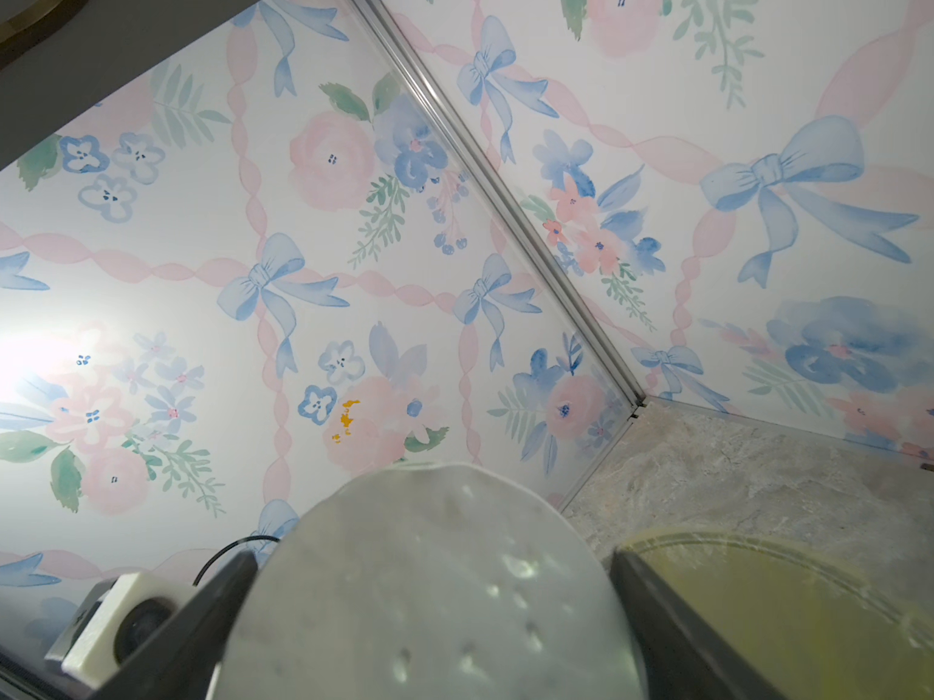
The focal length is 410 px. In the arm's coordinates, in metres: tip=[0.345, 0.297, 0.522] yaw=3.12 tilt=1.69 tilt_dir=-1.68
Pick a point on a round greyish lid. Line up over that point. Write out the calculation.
Round greyish lid: pixel (423, 597)
Spot straight below the gripper: (448, 575)
Gap right in the image ≈ 0.003 m
Gap up in the image ≈ -0.017 m
Image right, in the arm's axes = (cos(yaw), sin(yaw)) = (cos(3.12), sin(3.12)) = (-1.000, 0.022)
Image up, in the arm's axes = (-sin(yaw), cos(yaw)) = (-0.022, -1.000)
Move = gap right × image right + gap up × image up = 0.003 × (-1.000, 0.022) + (-0.017) × (-0.022, -1.000) = (-0.003, 0.017) m
Target = tip + move = (0.345, 0.297) + (-0.003, 0.017) = (0.342, 0.314) m
Length of the move = √((-0.003)² + 0.017²) = 0.017 m
Lined up to begin with (within 0.02 m)? 0.017 < 0.02, so yes
